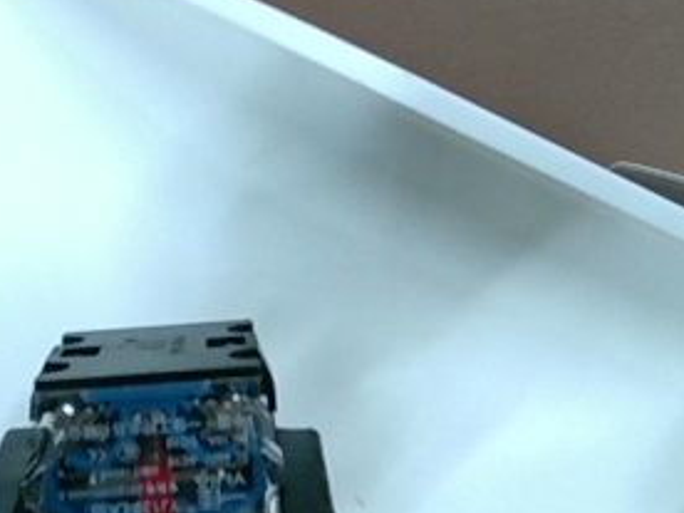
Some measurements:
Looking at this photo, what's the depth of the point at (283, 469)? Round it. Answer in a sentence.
Its depth is about 6 inches.

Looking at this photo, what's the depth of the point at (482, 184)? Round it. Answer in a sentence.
Its depth is about 9 inches.

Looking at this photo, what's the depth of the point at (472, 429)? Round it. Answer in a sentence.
Its depth is about 9 inches.

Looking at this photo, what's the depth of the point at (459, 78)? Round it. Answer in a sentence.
Its depth is about 11 inches.

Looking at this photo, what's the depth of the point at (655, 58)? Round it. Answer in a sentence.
Its depth is about 12 inches.

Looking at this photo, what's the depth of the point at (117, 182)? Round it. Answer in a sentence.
Its depth is about 8 inches.

